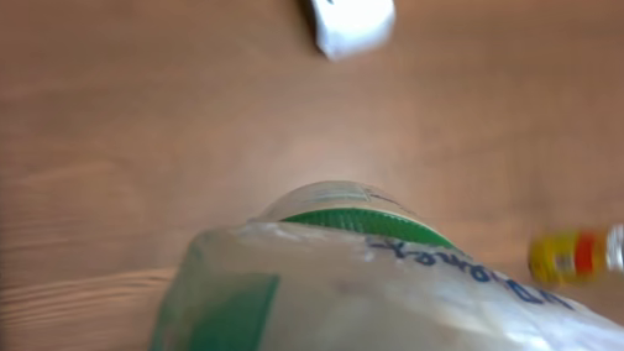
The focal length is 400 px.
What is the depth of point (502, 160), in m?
0.523
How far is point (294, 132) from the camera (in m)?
0.473
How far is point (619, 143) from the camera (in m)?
0.565
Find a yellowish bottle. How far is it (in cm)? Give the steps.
Position in the image: (573, 256)
Endpoints: (600, 229), (607, 273)
Span in the image = √((607 − 600)² + (273 − 229)²) = 45 px
Real span ≈ 4.5 cm
Distance from the camera = focal length × real span ÷ span in the image = 400 × 4.5 ÷ 45 = 40.0 cm
